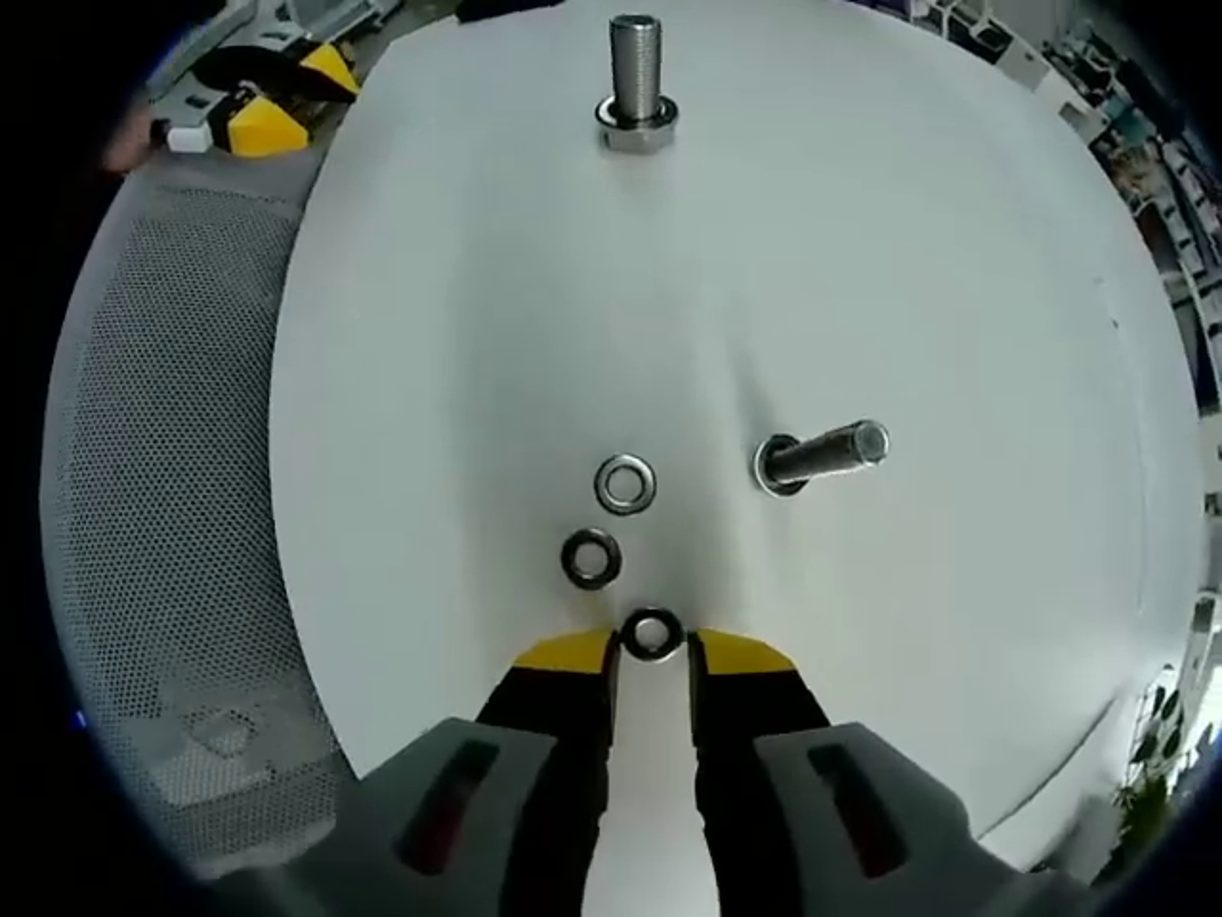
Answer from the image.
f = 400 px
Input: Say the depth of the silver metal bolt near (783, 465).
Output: approx. 113 millimeters
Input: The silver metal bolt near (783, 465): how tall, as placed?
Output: approx. 60 millimeters
